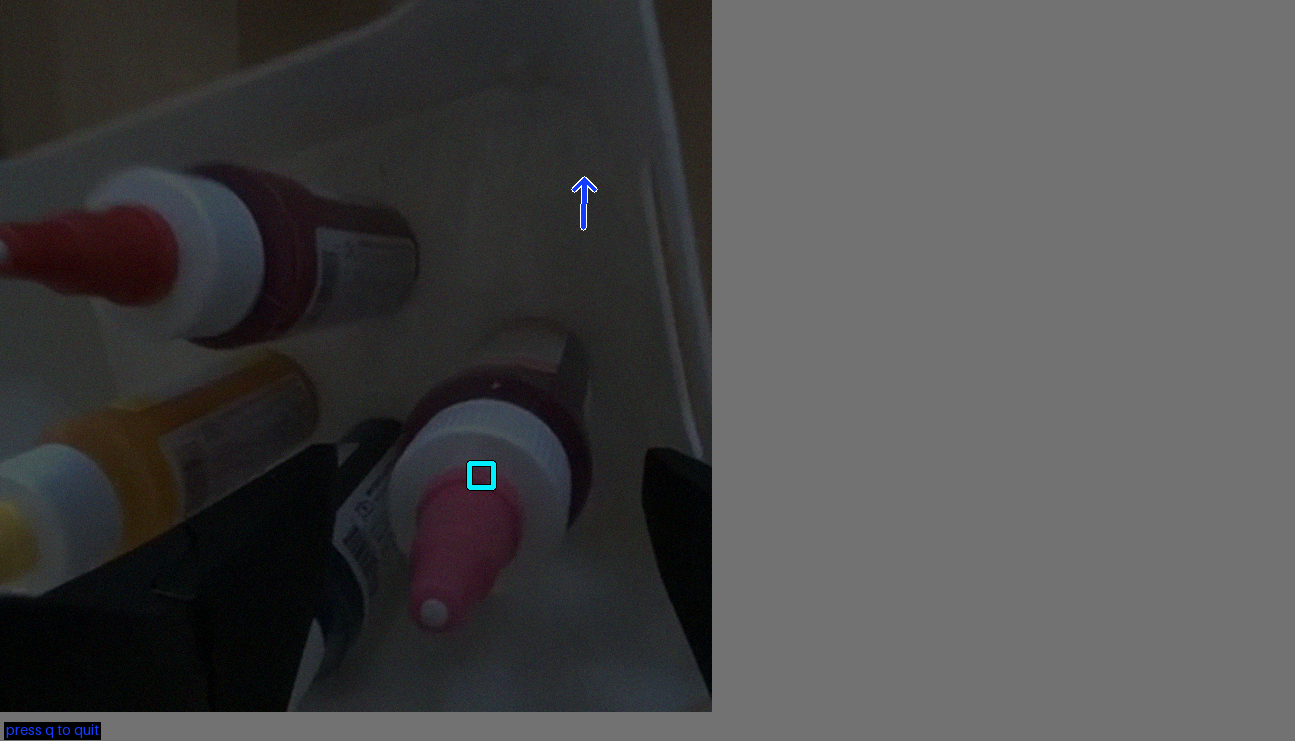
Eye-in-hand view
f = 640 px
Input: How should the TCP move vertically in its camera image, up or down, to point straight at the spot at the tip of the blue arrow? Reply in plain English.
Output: Up from the camera's view.
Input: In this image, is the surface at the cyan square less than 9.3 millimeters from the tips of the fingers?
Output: No
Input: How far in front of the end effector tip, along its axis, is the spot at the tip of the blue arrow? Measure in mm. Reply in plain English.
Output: 84 millimeters ahead.
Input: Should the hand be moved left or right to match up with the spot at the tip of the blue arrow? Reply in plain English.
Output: Right, no doubt.
